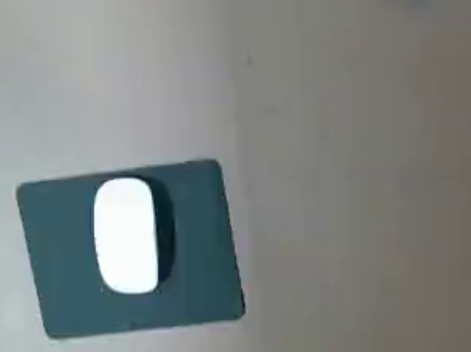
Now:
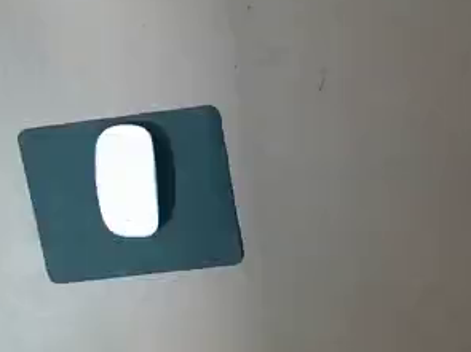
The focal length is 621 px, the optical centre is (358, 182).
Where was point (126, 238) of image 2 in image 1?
[126, 294]
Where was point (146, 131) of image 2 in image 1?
[145, 184]
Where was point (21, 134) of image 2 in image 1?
[19, 189]
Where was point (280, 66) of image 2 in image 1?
[281, 119]
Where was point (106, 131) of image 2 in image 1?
[104, 185]
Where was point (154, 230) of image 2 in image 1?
[153, 286]
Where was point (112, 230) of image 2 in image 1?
[111, 286]
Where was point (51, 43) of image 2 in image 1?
[50, 98]
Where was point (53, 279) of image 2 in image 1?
[50, 335]
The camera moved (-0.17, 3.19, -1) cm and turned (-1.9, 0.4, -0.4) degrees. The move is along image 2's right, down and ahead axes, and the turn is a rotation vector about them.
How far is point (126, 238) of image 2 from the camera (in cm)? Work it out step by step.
Same point in image 1: (126, 294)
Lens distortion: small
With the camera's turn undone = (126, 294) rotated by (1.9, -0.4, 0.4) degrees = (122, 271)
Disparity in y = 271 - 238 = 33 px
Pixels from centre = 271 - 182 = 89 px
Depth = (focal length * move down - pixels from centre * move ahead) / disparity = (621 * 3.19 - 89 * (-1)) / 33 = (1980.99 - (-89)) / 33 = 2069.99 / 33 = 62.7 cm
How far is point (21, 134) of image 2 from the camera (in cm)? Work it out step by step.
Same point in image 1: (19, 189)
Lens distortion: small
With the camera's turn undone = (19, 189) rotated by (1.9, -0.4, 0.4) degrees = (13, 166)
Disparity in y = 166 - 134 = 32 px
Pixels from centre = 166 - 182 = -16 px
Depth = (focal length * move down - pixels from centre * move ahead) / disparity = (621 * 3.19 - (-16) * (-1)) / 32 = (1980.99 - 16) / 32 = 1964.99 / 32 = 61.4 cm
